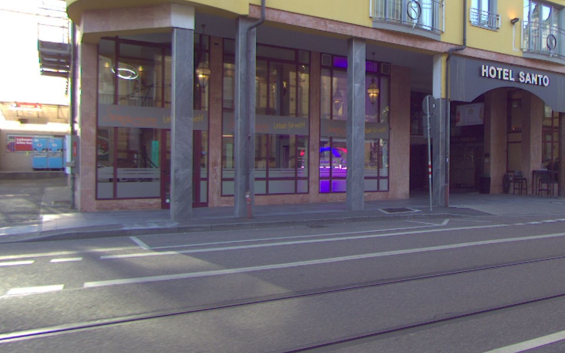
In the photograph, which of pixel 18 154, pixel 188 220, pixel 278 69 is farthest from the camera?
pixel 18 154

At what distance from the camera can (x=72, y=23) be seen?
50.0 ft

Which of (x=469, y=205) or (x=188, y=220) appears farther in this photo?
(x=469, y=205)

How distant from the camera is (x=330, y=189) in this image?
52.7ft

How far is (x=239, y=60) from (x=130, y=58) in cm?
751

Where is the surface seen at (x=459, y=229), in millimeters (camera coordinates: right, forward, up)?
(3288, 8262, -936)

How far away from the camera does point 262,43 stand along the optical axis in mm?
15233

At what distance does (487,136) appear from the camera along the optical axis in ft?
69.6

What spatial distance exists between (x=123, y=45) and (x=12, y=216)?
408 inches

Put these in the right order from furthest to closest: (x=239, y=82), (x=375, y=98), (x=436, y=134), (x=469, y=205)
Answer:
(x=375, y=98) → (x=436, y=134) → (x=469, y=205) → (x=239, y=82)

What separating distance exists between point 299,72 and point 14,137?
19349 millimetres

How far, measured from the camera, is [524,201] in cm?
1435

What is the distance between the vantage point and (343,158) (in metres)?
13.6

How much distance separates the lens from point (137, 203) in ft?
34.5

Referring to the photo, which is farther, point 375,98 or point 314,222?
point 375,98

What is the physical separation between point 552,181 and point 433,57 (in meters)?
8.10

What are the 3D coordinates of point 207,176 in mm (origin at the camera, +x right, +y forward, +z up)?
(-2286, 14566, 16)

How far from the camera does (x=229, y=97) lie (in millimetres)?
14662

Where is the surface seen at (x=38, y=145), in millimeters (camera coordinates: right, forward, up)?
(-13791, 27839, 1740)

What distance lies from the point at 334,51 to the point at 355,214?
981cm

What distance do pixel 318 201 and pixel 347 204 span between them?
954mm

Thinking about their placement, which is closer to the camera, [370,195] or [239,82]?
[239,82]

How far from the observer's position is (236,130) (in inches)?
472
